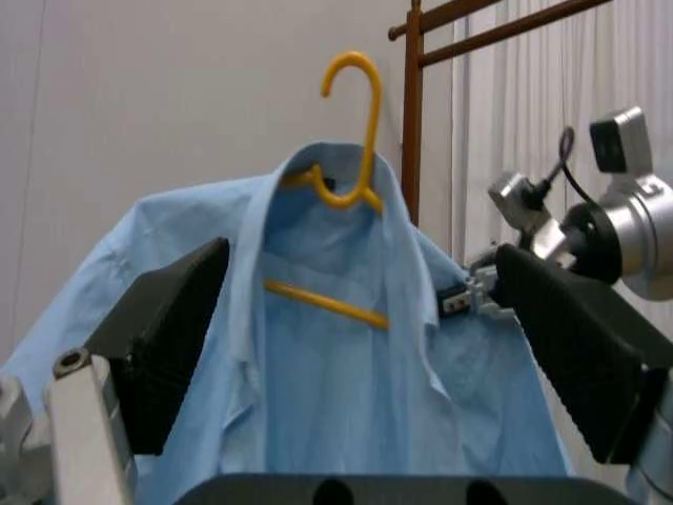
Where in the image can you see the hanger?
[374,118]

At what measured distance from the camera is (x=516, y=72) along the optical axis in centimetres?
103.6

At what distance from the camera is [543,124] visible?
1.012m

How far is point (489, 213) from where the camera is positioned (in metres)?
1.079

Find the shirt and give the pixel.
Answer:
(337, 400)

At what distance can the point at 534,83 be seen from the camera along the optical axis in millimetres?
1038

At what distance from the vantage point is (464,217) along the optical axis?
1110 mm

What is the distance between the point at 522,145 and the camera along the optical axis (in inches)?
40.58
